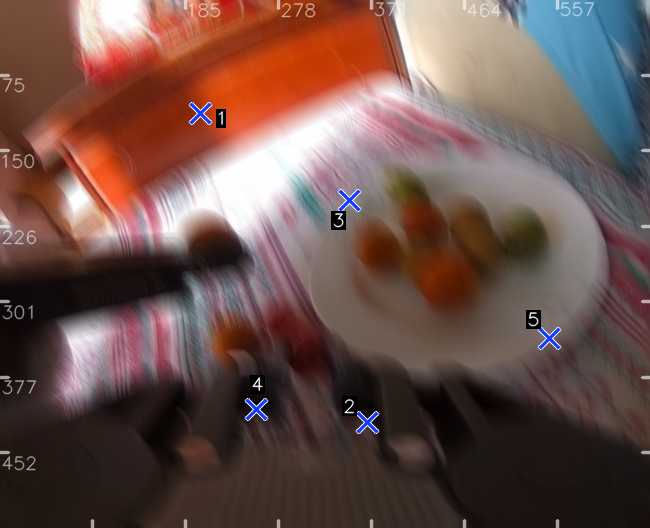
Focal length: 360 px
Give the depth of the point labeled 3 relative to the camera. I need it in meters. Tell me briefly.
0.287 m from the camera.
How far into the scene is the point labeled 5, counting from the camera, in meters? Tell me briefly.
Roughly 0.156 m from the viewpoint.
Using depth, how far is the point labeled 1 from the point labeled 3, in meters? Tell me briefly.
~0.230 m
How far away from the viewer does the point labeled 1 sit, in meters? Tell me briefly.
The depth is 0.387 m.
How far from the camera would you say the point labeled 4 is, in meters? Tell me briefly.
Maybe 0.091 m.
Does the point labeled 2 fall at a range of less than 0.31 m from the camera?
yes
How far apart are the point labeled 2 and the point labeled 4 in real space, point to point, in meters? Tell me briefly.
Best guess: 0.099 m.
